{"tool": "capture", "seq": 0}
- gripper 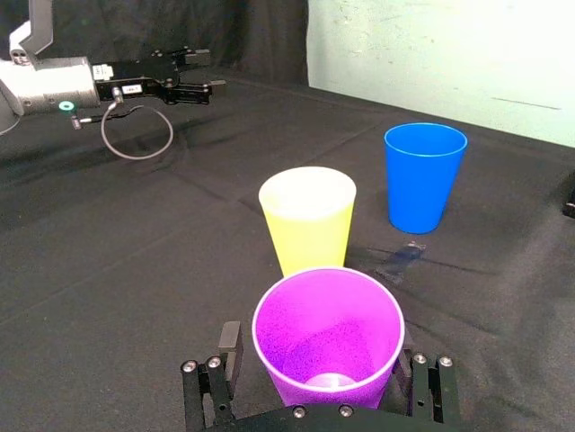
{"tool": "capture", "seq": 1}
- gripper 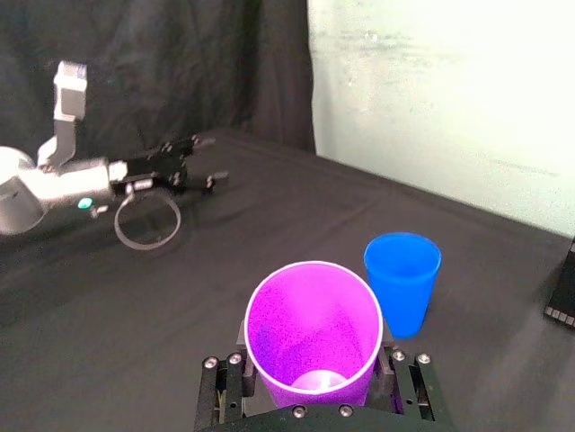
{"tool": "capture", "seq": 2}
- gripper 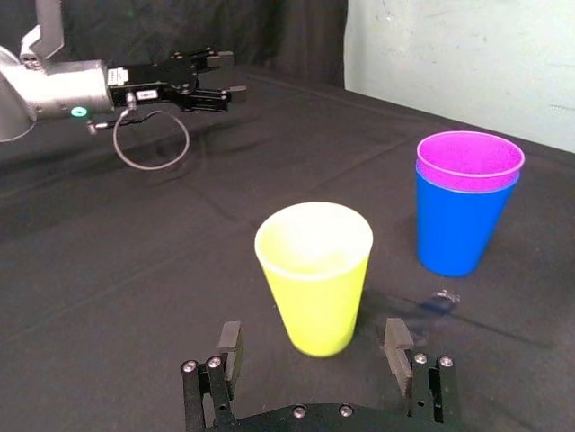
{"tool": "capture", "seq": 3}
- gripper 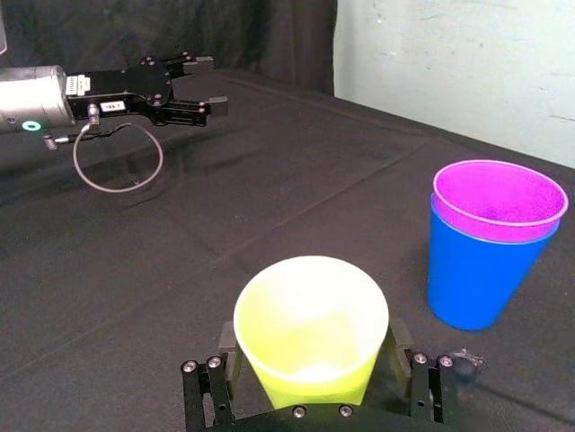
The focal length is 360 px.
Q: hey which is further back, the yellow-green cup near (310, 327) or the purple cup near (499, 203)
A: The purple cup.
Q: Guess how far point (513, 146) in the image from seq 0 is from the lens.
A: 0.429 meters.
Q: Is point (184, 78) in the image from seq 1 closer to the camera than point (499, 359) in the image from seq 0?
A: No.
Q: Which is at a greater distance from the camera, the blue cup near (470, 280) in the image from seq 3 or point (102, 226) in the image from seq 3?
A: Point (102, 226) in the image from seq 3.
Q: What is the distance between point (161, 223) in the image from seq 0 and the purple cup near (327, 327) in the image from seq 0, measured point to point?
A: 0.231 meters.
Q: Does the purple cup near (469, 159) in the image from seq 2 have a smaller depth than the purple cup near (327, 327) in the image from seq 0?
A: No.
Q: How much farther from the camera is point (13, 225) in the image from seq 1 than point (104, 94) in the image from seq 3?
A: 0.091 meters.
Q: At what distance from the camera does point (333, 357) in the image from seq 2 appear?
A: 0.224 meters.
